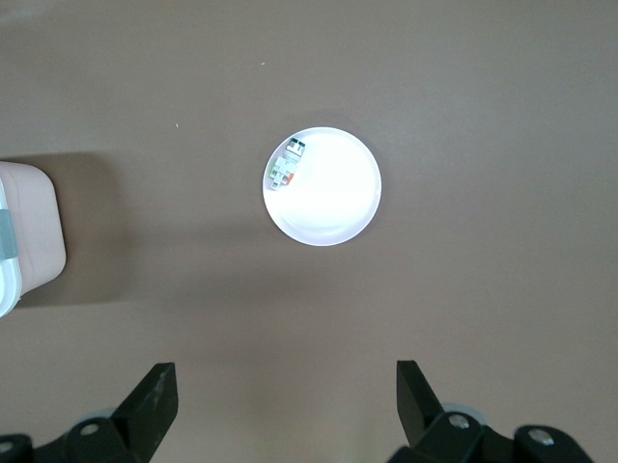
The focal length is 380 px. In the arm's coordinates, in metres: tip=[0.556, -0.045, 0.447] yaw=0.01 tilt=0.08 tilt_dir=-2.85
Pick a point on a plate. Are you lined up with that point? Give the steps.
Plate: at (329, 202)
Going straight down, the gripper lands at: (321, 232)
Error right in the picture ≈ 0.013 m
Error up in the picture ≈ 0.048 m
Picture right, in the arm's axes = (cos(yaw), sin(yaw)) = (cos(0.01), sin(0.01)) = (1.000, 0.010)
Picture up, in the arm's axes = (-sin(yaw), cos(yaw)) = (-0.010, 1.000)
Move = error right × picture right + error up × picture up = 0.013 × (1.000, 0.010) + 0.048 × (-0.010, 1.000) = (0.013, 0.048) m
Target = tip + move = (0.556, -0.045) + (0.013, 0.048) = (0.569, 0.003) m
Distance to move = √(0.013² + 0.048²) = 0.050 m
Lined up (within 0.02 m)? 0.050 ≥ 0.02, so no
